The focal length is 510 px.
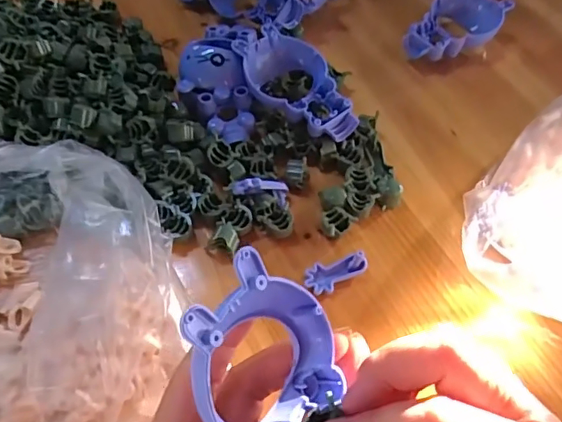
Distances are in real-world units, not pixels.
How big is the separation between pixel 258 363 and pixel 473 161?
0.238 m

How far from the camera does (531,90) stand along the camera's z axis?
425mm

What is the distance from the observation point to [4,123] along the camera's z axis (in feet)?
1.142

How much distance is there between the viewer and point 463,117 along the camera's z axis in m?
0.401

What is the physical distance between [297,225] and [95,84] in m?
0.170

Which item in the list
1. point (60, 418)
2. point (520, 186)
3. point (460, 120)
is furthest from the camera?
point (460, 120)

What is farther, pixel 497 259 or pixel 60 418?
pixel 497 259

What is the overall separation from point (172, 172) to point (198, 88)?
79 mm

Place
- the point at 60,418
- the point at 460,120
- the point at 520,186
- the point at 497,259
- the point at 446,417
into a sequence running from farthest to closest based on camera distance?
1. the point at 460,120
2. the point at 520,186
3. the point at 497,259
4. the point at 60,418
5. the point at 446,417

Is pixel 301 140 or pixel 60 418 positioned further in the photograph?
pixel 301 140

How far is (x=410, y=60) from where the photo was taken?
434 millimetres

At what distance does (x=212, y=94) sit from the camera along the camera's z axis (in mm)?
372

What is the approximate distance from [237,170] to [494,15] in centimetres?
27.3

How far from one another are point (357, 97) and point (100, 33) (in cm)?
20.7

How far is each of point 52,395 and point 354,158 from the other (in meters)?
0.232

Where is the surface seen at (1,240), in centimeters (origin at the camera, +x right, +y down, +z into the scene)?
(-16.8, 1.8, 31.0)

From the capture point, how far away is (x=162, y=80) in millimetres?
383

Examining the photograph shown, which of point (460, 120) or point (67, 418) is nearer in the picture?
point (67, 418)

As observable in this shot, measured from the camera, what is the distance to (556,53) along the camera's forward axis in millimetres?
459

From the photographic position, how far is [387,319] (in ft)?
0.987

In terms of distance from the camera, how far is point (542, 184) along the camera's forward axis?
349 mm

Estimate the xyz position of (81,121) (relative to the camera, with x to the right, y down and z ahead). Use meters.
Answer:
(-0.133, -0.060, 0.343)

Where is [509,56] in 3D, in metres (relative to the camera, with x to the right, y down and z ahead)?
(0.201, -0.136, 0.451)
